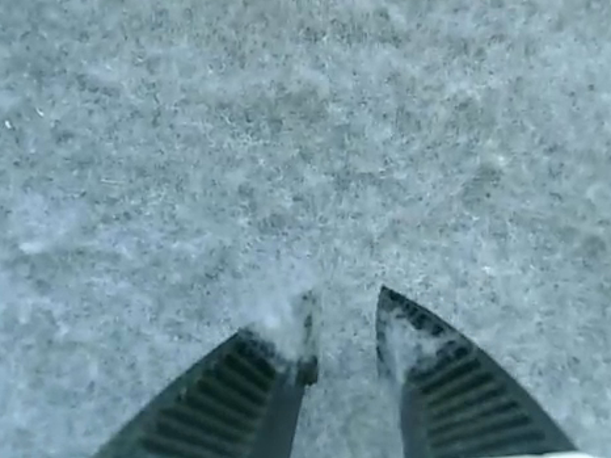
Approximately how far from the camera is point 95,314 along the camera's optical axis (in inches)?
5.64

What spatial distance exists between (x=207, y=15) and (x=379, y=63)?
0.143 feet

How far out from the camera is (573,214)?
13.2cm

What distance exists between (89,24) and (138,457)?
108mm

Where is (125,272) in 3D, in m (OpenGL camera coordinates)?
(-0.043, -0.010, -0.143)

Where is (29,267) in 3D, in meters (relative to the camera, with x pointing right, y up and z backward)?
(-0.066, -0.009, -0.146)

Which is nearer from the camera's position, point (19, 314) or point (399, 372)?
point (399, 372)

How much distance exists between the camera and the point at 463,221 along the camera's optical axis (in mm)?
134

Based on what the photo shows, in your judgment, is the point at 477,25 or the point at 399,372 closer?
the point at 399,372

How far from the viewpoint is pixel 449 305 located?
0.133 metres

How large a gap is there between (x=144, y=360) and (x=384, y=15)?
99 millimetres

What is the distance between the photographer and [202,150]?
14.3cm

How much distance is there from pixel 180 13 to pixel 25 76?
41 millimetres

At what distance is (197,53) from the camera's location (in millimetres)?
145

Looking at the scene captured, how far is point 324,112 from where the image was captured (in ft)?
0.460

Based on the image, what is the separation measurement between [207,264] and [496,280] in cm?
6.7

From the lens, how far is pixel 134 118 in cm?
14.6

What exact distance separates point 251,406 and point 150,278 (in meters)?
0.054

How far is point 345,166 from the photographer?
0.139 metres

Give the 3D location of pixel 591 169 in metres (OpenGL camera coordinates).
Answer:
(0.065, 0.013, -0.132)

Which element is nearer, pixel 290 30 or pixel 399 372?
pixel 399 372
